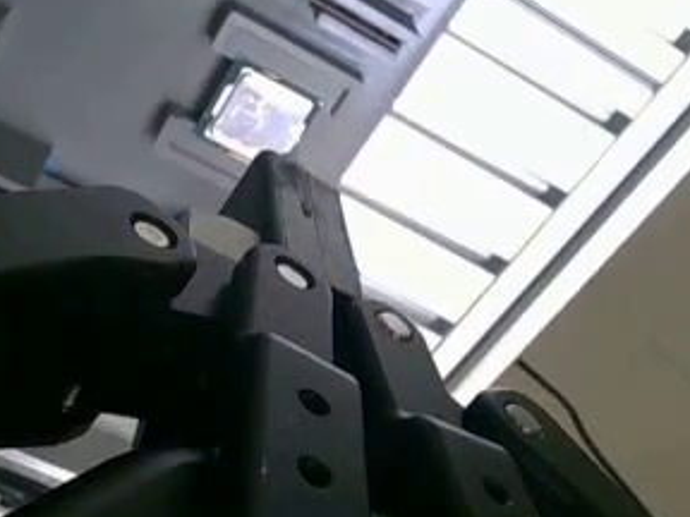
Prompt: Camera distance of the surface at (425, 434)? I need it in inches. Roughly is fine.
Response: about 4 in

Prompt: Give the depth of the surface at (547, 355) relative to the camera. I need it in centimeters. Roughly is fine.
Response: about 152 cm

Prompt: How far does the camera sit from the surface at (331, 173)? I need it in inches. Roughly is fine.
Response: about 15 in

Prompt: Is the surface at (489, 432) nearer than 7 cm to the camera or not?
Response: no

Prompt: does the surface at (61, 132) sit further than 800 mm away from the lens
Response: no

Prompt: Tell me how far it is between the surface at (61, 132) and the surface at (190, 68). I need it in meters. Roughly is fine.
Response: about 0.06 m

